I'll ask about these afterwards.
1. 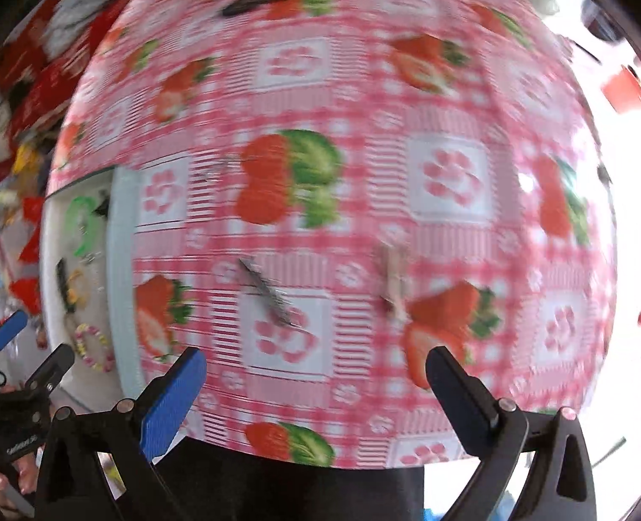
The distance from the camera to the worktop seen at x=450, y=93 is 17.2 cm.
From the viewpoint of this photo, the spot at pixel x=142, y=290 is 21.3 cm away.
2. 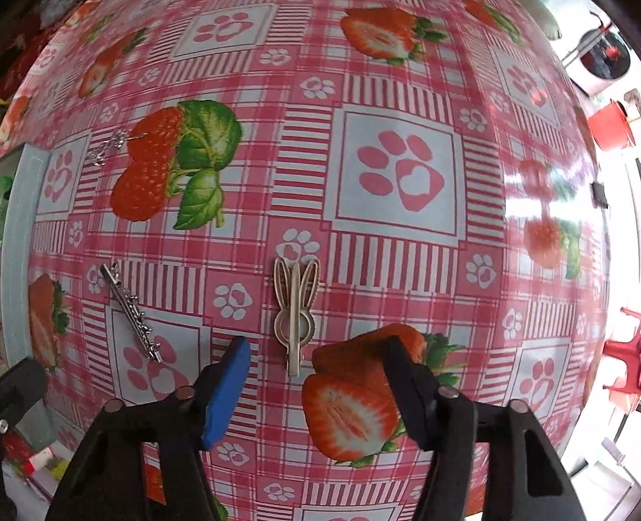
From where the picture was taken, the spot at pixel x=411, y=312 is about 12.2 cm away.
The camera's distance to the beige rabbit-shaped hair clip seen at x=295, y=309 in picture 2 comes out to 12.0 cm.
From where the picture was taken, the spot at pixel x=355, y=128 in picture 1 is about 18.4 cm away.
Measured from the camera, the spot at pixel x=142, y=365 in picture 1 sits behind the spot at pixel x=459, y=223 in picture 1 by 3.8 cm.
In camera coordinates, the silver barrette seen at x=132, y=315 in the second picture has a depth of 11.4 cm.
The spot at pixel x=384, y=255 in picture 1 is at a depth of 18.1 cm.
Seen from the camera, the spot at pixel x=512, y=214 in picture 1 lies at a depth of 16.5 cm.
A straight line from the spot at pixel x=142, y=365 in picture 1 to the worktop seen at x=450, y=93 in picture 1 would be 39.4 cm long.
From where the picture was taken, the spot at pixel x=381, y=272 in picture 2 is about 12.2 cm away.
